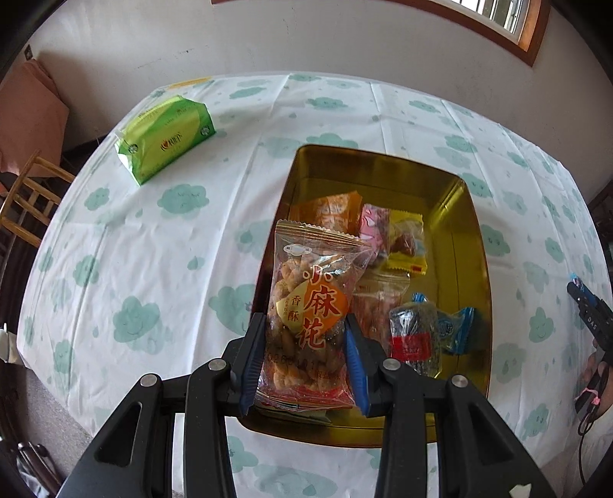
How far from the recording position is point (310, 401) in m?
0.100

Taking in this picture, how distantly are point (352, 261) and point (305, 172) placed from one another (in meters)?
0.144

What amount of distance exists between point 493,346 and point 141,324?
0.351m

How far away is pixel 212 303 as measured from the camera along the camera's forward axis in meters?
0.193

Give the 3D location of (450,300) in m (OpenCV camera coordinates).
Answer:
(0.139, 0.039, 0.193)

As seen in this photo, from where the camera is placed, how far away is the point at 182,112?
236 mm

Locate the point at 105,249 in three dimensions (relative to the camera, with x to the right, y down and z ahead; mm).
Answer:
(-248, -13, 216)

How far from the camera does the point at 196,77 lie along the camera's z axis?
88.5 cm

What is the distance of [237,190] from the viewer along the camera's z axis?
0.246 m

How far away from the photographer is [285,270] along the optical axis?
0.392ft

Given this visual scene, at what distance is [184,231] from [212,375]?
0.195 meters

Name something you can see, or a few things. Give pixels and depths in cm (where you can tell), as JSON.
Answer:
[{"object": "tablecloth", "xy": [153, 249], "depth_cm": 21.6}, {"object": "yellow pack", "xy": [408, 245], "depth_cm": 19.0}, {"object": "pink pack", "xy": [373, 226], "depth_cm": 18.6}, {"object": "green tissue pack", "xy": [165, 139], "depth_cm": 23.8}, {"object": "gold tin", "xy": [452, 214], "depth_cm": 21.6}, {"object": "clear snack bag", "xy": [312, 306]}]

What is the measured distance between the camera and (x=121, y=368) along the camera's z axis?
0.162 m

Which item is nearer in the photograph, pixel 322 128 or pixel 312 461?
pixel 312 461

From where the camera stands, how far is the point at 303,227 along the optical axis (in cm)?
13.7

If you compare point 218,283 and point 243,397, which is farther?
point 218,283

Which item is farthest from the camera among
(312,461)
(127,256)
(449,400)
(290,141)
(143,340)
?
(290,141)

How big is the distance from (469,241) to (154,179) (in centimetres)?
37.7
